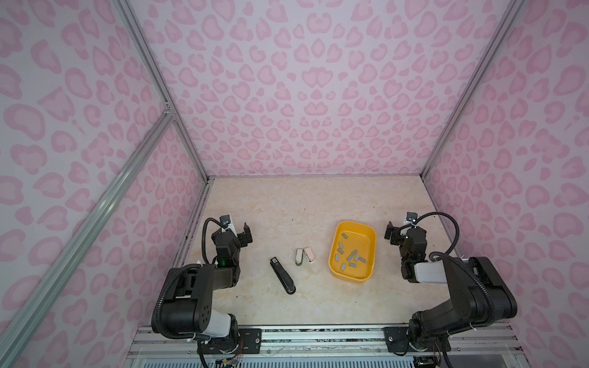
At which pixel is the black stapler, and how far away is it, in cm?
(286, 279), 84.8 cm
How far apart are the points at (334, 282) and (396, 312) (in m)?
0.236
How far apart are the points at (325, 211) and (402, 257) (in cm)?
41.2
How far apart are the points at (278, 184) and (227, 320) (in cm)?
70.2
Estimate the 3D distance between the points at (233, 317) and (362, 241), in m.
0.576
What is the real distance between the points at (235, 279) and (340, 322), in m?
0.390
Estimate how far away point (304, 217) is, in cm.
106.5
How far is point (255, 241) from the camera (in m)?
0.995
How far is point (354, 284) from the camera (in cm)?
86.9
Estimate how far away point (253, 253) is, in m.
0.972
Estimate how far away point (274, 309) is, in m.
0.820
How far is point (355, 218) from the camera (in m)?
1.063
